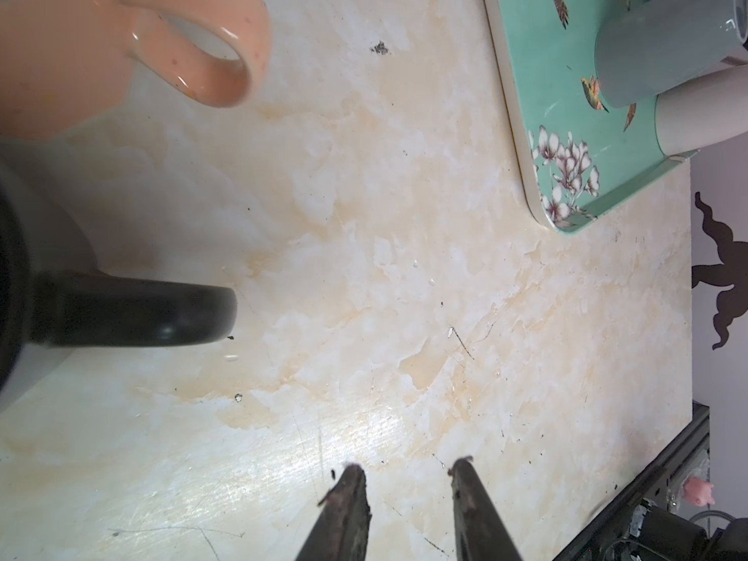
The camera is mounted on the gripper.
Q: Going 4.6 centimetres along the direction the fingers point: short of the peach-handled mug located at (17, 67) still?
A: No.
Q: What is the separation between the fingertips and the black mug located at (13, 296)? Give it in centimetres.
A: ~9.4 centimetres.
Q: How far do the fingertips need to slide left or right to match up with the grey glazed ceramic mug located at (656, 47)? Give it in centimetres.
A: Right by 24.6 centimetres.
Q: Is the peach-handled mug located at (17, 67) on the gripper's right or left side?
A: Left.
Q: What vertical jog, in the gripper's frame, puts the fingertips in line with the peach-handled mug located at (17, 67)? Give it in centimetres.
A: Up by 9.6 centimetres.
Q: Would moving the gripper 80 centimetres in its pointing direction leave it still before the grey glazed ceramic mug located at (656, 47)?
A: No.
